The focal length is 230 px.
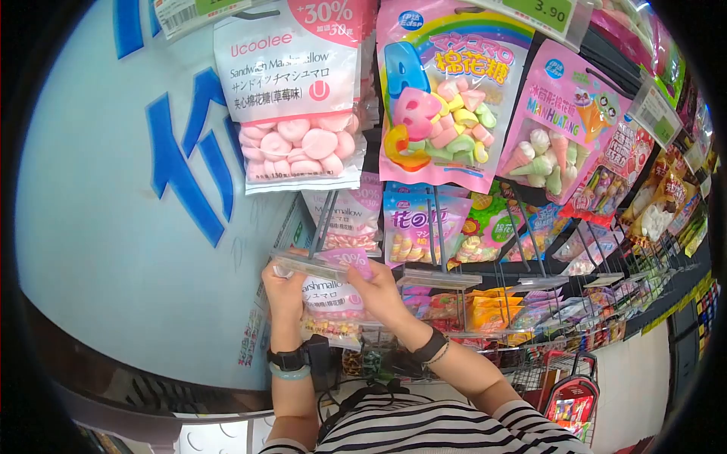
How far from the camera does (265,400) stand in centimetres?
30.1

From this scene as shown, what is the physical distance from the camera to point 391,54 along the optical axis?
7.19 inches

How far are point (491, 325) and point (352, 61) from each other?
2.293 feet

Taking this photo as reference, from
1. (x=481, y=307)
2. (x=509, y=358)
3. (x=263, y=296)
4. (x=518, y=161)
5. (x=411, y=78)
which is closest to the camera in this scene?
(x=411, y=78)

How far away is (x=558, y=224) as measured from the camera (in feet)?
1.448

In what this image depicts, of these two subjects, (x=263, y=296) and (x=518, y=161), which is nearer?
(x=518, y=161)

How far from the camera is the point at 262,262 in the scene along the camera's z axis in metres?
0.337

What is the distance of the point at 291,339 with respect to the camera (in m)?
0.315

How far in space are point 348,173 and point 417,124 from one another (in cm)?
9.5

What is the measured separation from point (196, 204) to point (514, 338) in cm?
108.1

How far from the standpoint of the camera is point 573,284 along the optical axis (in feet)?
1.739

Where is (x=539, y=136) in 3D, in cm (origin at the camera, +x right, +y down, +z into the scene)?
(21.5, -11.6, 22.5)

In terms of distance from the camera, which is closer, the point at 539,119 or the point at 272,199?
the point at 539,119

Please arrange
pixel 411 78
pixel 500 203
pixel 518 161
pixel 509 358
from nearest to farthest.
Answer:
pixel 411 78
pixel 518 161
pixel 500 203
pixel 509 358

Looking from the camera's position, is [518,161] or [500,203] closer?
[518,161]

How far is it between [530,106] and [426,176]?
0.169 meters

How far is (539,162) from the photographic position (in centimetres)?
24.6

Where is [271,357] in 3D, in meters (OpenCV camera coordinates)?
(-0.161, 0.209, 0.305)

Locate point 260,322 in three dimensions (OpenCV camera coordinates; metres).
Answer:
(-0.184, 0.158, 0.332)

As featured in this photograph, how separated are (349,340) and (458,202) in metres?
0.348

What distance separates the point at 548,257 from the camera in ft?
1.847

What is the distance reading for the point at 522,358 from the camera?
0.928 metres

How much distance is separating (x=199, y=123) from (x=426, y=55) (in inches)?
9.12
